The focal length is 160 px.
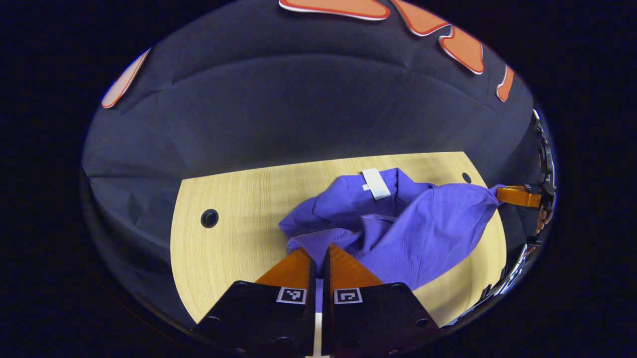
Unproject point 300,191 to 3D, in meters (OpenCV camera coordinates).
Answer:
(-0.039, 0.019, 0.365)

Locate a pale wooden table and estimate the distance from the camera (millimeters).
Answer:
(234, 198), 350 millimeters

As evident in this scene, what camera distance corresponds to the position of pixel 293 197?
357mm

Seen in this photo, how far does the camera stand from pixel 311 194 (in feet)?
1.190

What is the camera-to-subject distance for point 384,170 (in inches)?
15.99

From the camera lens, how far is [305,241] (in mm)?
142

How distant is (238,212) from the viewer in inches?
13.03

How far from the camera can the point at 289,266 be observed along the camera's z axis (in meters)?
0.103

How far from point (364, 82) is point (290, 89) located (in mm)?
94

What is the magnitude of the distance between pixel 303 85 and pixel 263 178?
280mm

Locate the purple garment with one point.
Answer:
(423,234)

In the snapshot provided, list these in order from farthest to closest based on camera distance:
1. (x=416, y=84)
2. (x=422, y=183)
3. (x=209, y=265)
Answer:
1. (x=422, y=183)
2. (x=209, y=265)
3. (x=416, y=84)

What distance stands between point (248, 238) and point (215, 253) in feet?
0.317

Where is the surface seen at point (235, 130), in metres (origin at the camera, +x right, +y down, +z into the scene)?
(-0.124, -0.092, 0.205)

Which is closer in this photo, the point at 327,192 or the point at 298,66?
the point at 298,66

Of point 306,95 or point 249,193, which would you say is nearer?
point 306,95

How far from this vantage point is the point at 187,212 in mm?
320

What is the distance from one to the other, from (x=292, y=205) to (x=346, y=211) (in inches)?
4.67

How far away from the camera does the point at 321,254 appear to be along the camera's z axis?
0.127 meters
